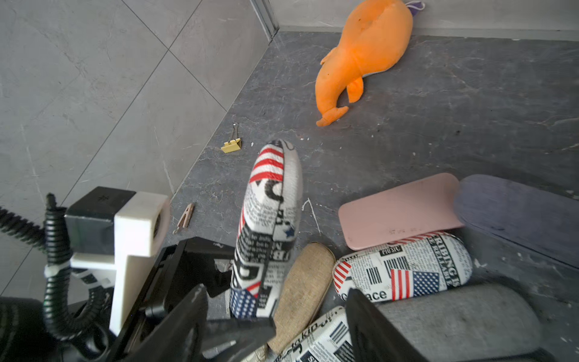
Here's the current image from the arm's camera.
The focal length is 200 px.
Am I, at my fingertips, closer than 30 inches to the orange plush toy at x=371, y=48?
Yes
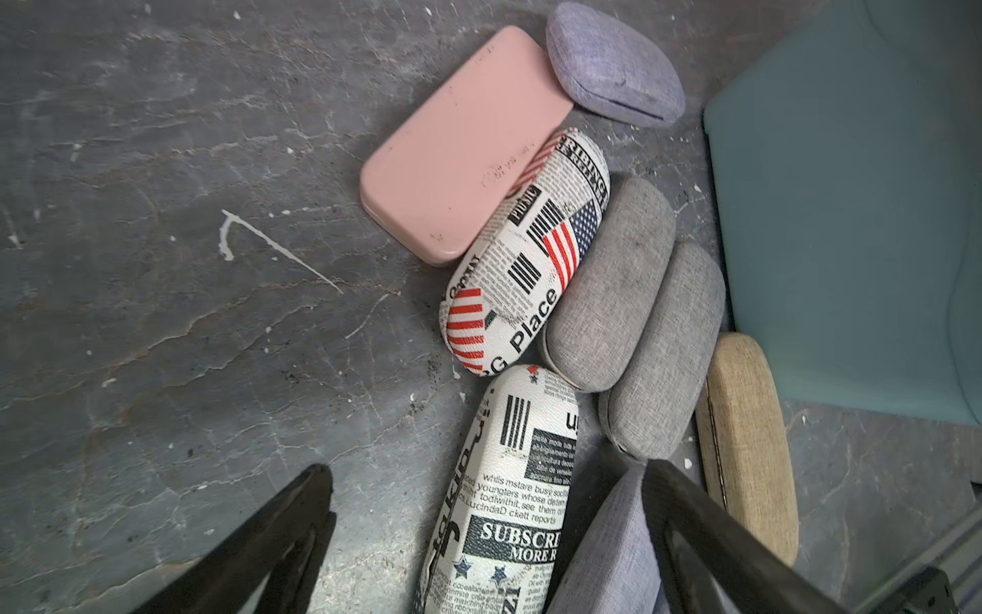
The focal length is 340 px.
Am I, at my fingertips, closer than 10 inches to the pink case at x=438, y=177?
Yes
